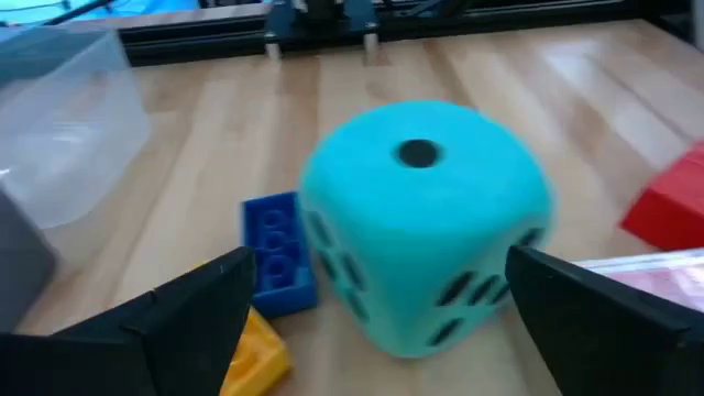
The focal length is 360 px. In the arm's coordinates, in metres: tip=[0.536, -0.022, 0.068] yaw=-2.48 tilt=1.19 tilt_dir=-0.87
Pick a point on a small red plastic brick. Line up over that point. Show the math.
Small red plastic brick: at (663, 220)
Where the gripper would land: (387, 275)
Gap right in the picture: about 0.141 m
Gap up in the picture: about 0.057 m
Picture right, in the arm's axes = (cos(yaw), sin(yaw)) = (cos(-2.48), sin(-2.48)) = (-0.789, -0.614)
Picture up, in the arm's axes = (-sin(yaw), cos(yaw)) = (0.614, -0.789)
Move = gap right * picture right + gap up * picture up = 0.141 * (-0.789, -0.614) + 0.057 * (0.614, -0.789) = (-0.076, -0.132) m
Target = tip + move = (0.536, -0.022) + (-0.076, -0.132) = (0.460, -0.154) m
Length of the move = sqrt((-0.076)^2 + (-0.132)^2) = 0.152 m
Lined up already (within 0.02 m)? 0.152 >= 0.02, so no
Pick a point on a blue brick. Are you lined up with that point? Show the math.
Blue brick: at (287, 290)
Where the gripper would land: (387, 275)
Gap right in the picture: about -0.045 m
Gap up in the picture: about 0.025 m (as if seen from straight overhead; perspective puts the point's pixel below the landing spot)
Picture right, in the arm's axes = (cos(yaw), sin(yaw)) = (cos(-2.48), sin(-2.48)) = (-0.789, -0.614)
Picture up, in the arm's axes = (-sin(yaw), cos(yaw)) = (0.614, -0.789)
Move = gap right * picture right + gap up * picture up = -0.045 * (-0.789, -0.614) + 0.025 * (0.614, -0.789) = (0.051, 0.008) m
Target = tip + move = (0.536, -0.022) + (0.051, 0.008) = (0.587, -0.014) m
Length of the move = sqrt(0.051^2 + 0.008^2) = 0.052 m
Lined up (within 0.02 m)? 0.052 >= 0.02, so no
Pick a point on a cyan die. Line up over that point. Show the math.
Cyan die: at (424, 194)
Where the gripper would land: (387, 275)
Gap right in the picture: about 0.015 m
Gap up in the picture: about 0.020 m
Picture right, in the arm's axes = (cos(yaw), sin(yaw)) = (cos(-2.48), sin(-2.48)) = (-0.789, -0.614)
Picture up, in the arm's axes = (-sin(yaw), cos(yaw)) = (0.614, -0.789)
Move = gap right * picture right + gap up * picture up = 0.015 * (-0.789, -0.614) + 0.020 * (0.614, -0.789) = (0.000, -0.025) m
Target = tip + move = (0.536, -0.022) + (0.000, -0.025) = (0.536, -0.047) m
Length of the move = sqrt(0.000^2 + (-0.025)^2) = 0.025 m
Lined up already (within 0.02 m)? 0.025 >= 0.02, so no
